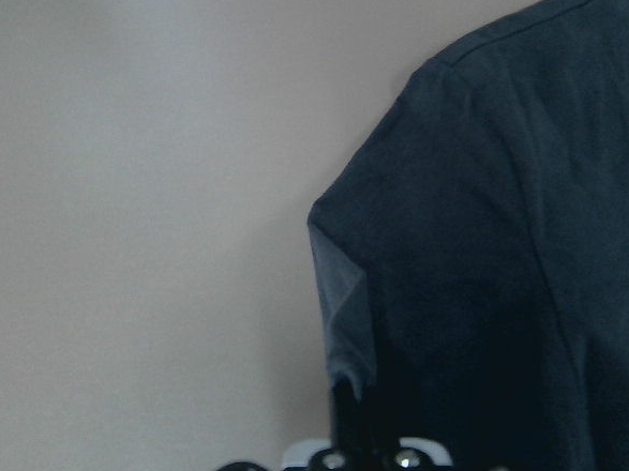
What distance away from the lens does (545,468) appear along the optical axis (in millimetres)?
177

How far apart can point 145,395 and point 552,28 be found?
0.261 metres

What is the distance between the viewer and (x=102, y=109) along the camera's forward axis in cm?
24.4

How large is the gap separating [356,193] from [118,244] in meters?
0.105

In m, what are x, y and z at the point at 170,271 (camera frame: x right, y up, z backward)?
(-0.061, -0.015, -0.213)

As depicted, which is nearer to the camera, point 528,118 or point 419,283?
point 419,283

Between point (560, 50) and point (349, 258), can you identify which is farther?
point (560, 50)

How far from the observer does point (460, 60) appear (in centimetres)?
23.9

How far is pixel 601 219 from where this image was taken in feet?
0.718

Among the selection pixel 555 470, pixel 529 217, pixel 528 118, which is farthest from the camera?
pixel 528 118

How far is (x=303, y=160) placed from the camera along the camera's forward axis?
23.9 cm

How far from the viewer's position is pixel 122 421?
0.608ft

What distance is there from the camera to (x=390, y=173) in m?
0.218

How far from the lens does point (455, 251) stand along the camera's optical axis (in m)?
0.204

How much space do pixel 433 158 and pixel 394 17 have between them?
0.104 m

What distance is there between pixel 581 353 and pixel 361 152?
121 mm

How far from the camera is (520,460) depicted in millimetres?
177

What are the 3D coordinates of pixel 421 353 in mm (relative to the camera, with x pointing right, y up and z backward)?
(41, -45, -189)

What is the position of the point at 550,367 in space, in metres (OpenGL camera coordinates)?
(0.089, -0.050, -0.187)

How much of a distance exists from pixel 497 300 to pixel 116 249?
0.160 meters

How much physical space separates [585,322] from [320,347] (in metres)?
0.106

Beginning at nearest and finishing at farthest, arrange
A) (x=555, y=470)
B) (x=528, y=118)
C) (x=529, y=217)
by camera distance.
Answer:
(x=555, y=470) < (x=529, y=217) < (x=528, y=118)

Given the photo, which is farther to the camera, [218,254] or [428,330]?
[218,254]
